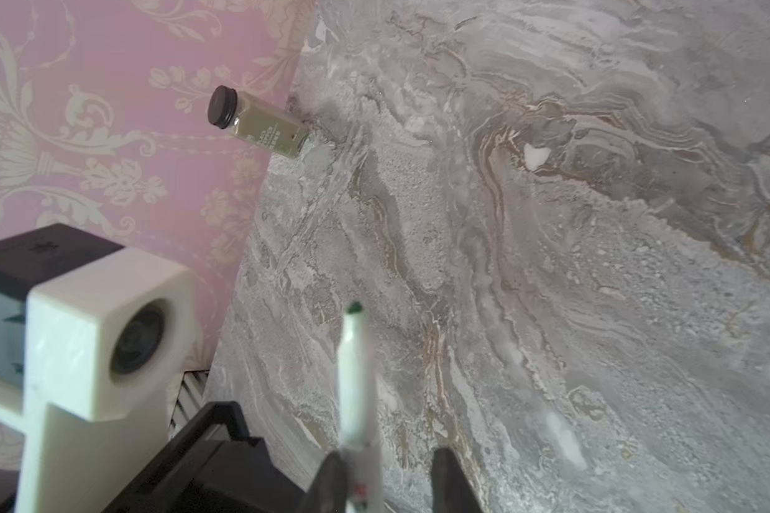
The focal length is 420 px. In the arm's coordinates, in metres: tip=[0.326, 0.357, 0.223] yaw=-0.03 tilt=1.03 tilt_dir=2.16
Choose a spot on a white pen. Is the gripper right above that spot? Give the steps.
White pen: at (356, 372)
Spot straight below the gripper: (382, 474)
Gap right in the picture: about 0.003 m
Gap up in the picture: about 0.020 m
Picture right, in the arm's axes = (cos(yaw), sin(yaw)) = (cos(-0.03), sin(-0.03)) = (1.000, -0.030)
Picture up, in the arm's axes = (-sin(yaw), cos(yaw)) = (0.030, 1.000)
Move = gap right * picture right + gap up * picture up = 0.003 * (1.000, -0.030) + 0.020 * (0.030, 1.000) = (0.004, 0.020) m
Target = tip + move = (0.326, 0.357) + (0.004, 0.020) = (0.330, 0.377) m
Distance to move = sqrt(0.004^2 + 0.020^2) = 0.02040 m
Lined up (within 0.02 m)? 0.02040 >= 0.02, so no
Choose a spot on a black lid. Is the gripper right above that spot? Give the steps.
Black lid: at (224, 100)
Spot straight below the gripper: (382, 474)
Gap right in the picture: about -0.318 m
Gap up in the picture: about 0.284 m
Picture right, in the arm's axes = (cos(yaw), sin(yaw)) = (cos(-0.03), sin(-0.03)) = (1.000, -0.030)
Picture up, in the arm's axes = (-sin(yaw), cos(yaw)) = (0.030, 1.000)
Move = gap right * picture right + gap up * picture up = -0.318 * (1.000, -0.030) + 0.284 * (0.030, 1.000) = (-0.309, 0.294) m
Target = tip + move = (0.326, 0.357) + (-0.309, 0.294) = (0.017, 0.651) m
Distance to move = sqrt((-0.309)^2 + 0.294^2) = 0.427 m
Lined up (within 0.02 m)? 0.427 >= 0.02, so no
